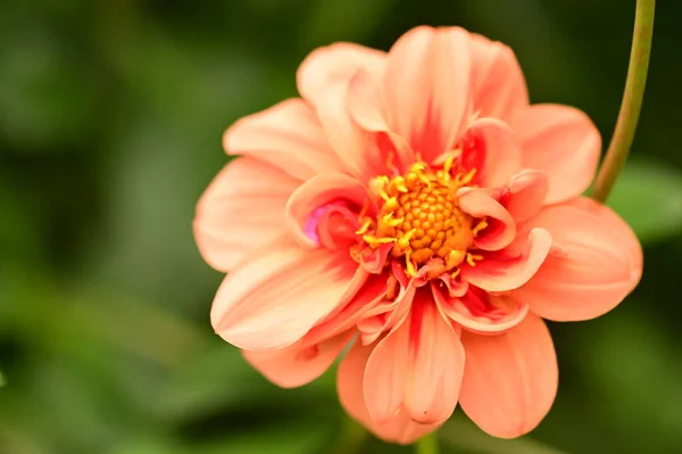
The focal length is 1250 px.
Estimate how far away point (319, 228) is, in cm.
25.0
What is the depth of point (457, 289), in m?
0.24
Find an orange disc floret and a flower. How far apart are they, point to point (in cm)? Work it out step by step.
Orange disc floret: pixel (422, 217), depth ≈ 25.1 cm
Flower: pixel (413, 236), depth ≈ 25.0 cm
Offset in the image plane ≈ 0.4 cm
Depth offset = 25.1 - 25.0 = 0.1 cm
Total distance = sqrt(offset in the image plane^2 + depth offset^2) = sqrt(0.4^2 + 0.1^2) = 0.4 cm
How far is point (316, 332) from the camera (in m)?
0.24
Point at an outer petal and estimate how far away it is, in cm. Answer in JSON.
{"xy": [282, 295], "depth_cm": 25.0}
